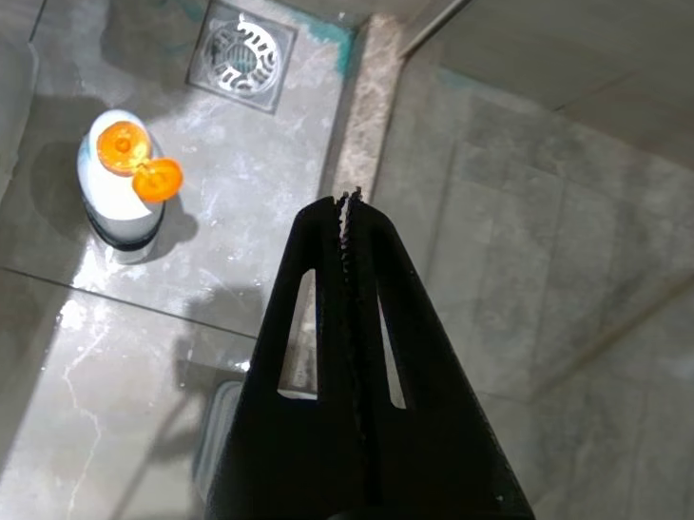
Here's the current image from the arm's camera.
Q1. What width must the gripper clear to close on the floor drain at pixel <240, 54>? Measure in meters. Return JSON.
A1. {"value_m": 0.103}

